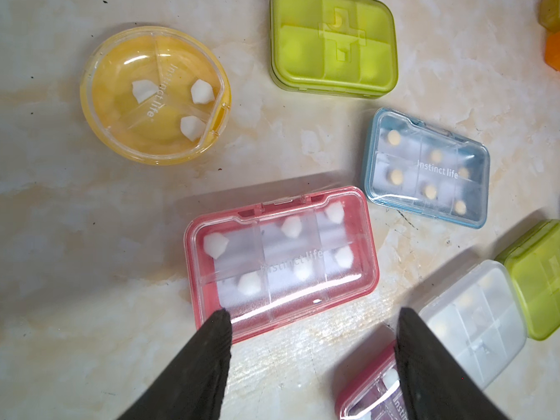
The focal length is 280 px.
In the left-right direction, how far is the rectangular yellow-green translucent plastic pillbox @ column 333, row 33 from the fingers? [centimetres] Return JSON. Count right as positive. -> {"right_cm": 1.8}
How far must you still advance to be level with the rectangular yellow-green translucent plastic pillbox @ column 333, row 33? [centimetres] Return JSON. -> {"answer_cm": 15.7}
